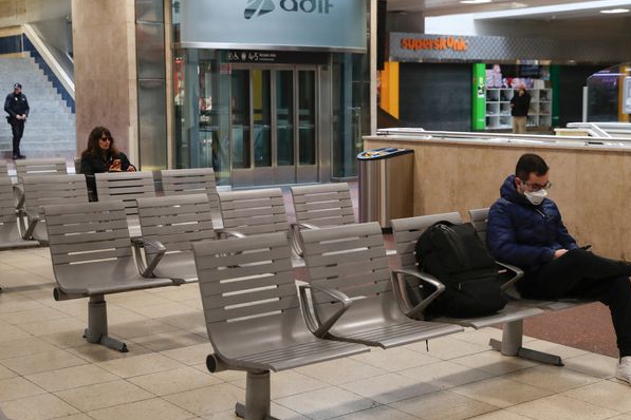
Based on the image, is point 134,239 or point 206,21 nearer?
point 134,239

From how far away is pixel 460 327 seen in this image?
203 inches

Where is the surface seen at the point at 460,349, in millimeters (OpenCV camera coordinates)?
(973, 940, 6337)

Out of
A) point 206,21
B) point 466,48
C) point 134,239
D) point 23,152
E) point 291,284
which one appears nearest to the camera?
point 291,284

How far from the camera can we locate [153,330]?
6903mm

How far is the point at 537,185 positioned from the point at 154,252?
2.63 metres

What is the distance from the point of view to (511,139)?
10572 millimetres

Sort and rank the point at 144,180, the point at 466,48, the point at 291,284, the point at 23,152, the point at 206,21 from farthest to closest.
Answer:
the point at 466,48 → the point at 23,152 → the point at 206,21 → the point at 144,180 → the point at 291,284

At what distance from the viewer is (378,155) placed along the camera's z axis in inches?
445

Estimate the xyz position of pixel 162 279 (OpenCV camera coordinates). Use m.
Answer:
(-1.06, 0.48, 6.55)

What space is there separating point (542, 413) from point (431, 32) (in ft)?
93.3

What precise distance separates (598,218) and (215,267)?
5756 mm

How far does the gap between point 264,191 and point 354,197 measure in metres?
8.01

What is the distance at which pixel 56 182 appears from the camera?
28.6 ft

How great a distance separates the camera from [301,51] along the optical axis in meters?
17.2

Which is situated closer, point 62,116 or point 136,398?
point 136,398

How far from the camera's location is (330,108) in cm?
1846

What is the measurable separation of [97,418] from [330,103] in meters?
13.9

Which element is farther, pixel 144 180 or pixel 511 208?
pixel 144 180

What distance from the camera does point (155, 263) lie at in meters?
6.50

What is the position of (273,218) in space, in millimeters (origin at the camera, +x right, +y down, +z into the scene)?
(-344, 73, 7692)

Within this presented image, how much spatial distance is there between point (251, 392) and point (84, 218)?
2.31 metres

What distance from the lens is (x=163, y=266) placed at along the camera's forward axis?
6945mm
